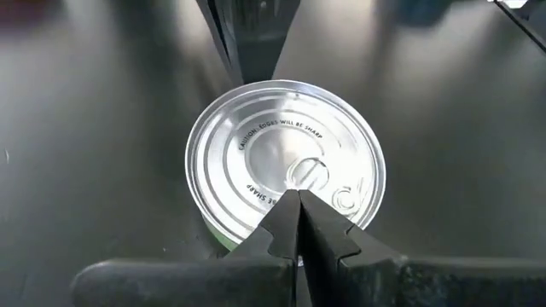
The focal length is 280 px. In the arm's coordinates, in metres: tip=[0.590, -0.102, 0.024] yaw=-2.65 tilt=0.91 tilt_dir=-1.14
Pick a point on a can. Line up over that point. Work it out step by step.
Can: at (286, 166)
Where the gripper would land: (292, 223)
Gap right in the picture: about -0.006 m
Gap up in the picture: about 0.014 m
Picture right, in the arm's axes = (cos(yaw), sin(yaw)) = (cos(-2.65), sin(-2.65)) = (-0.882, -0.472)
Picture up, in the arm's axes = (-sin(yaw), cos(yaw)) = (0.472, -0.882)
Move = gap right * picture right + gap up * picture up = -0.006 * (-0.882, -0.472) + 0.014 * (0.472, -0.882) = (0.012, -0.010) m
Target = tip + move = (0.590, -0.102) + (0.012, -0.010) = (0.602, -0.112) m
Length of the move = sqrt(0.012^2 + (-0.010)^2) = 0.016 m
Lined up to begin with (within 0.02 m)? 0.016 < 0.02, so yes
